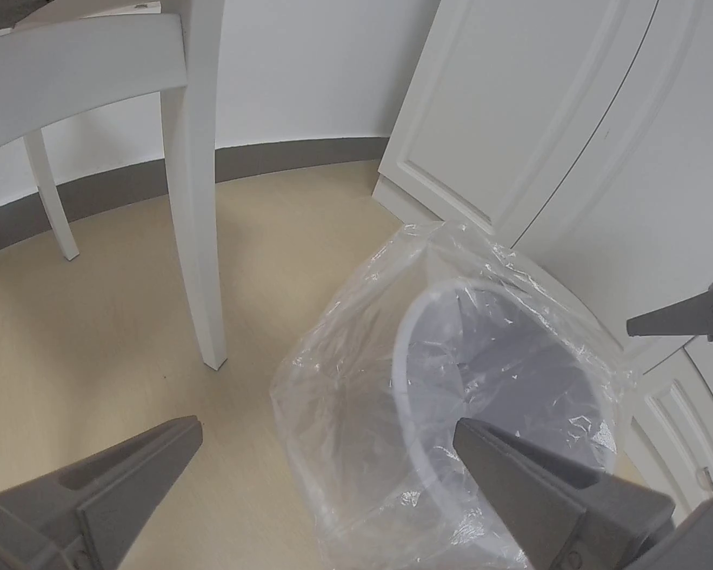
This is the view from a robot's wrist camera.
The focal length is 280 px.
Prompt: Which is at a greater distance from the camera, the spot at (305, 247) or the spot at (97, 374)?
Response: The spot at (305, 247).

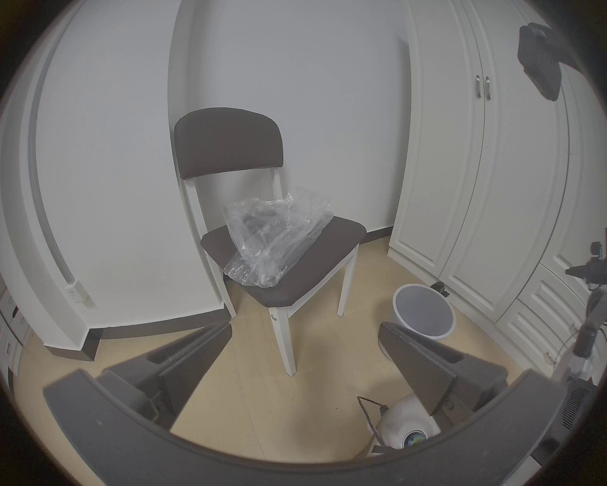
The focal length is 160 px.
Prompt: Which is at a greater distance from the camera, the spot at (315, 149) or the spot at (278, 292)?
Response: The spot at (315, 149).

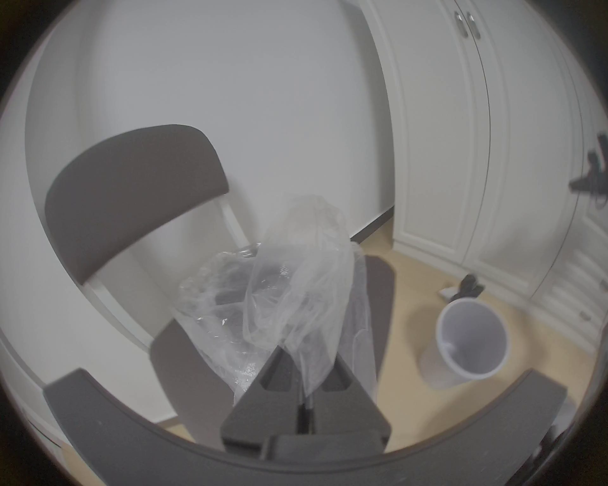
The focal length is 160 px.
Prompt: Which is at a greater distance from the camera, the spot at (239, 228) or the spot at (364, 242)?
Response: The spot at (364, 242).

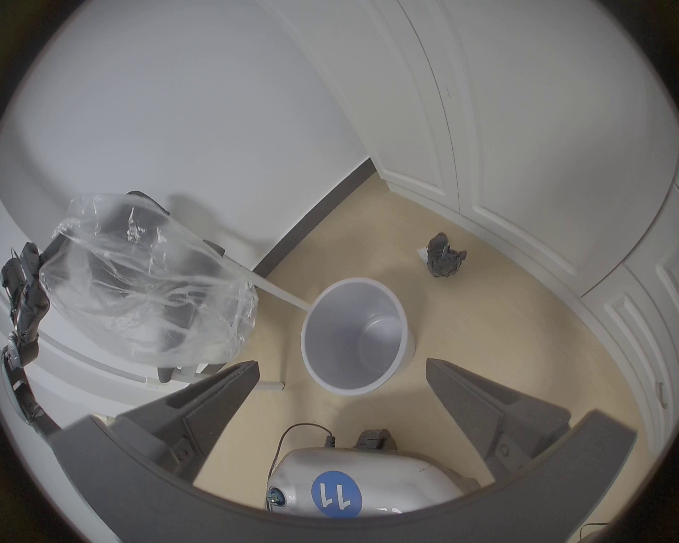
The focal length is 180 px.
Prompt: Which is at a greater distance from the camera, the spot at (232, 127) or the spot at (461, 207)?
Response: The spot at (232, 127).

